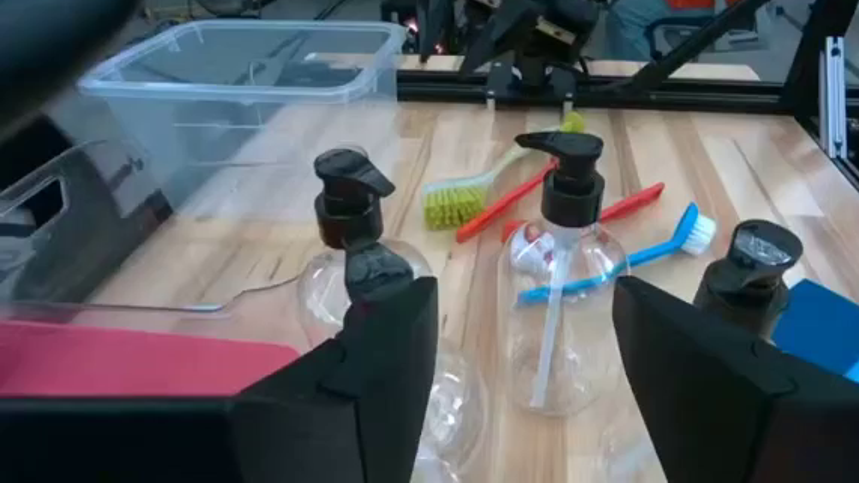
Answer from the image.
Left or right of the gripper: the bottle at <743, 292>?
Right.
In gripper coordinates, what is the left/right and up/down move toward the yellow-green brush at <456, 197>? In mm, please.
In the end effector's frame, pointing the fingers straight at the yellow-green brush at <456, 197> calls for a shift of 38 mm to the left and 87 mm down.
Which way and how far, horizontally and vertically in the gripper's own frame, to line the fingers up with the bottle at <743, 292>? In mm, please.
To line the gripper up with the bottle at <743, 292> in its own frame, it should move 80 mm to the right and 27 mm down.
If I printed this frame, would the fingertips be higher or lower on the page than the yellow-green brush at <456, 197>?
In the frame, the fingertips appear lower than the yellow-green brush at <456, 197>.
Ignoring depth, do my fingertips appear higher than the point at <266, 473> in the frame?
Yes.
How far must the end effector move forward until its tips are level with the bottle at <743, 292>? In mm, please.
Close to 53 mm.
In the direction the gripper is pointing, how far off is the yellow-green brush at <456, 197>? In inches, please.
It's 13.7 in.
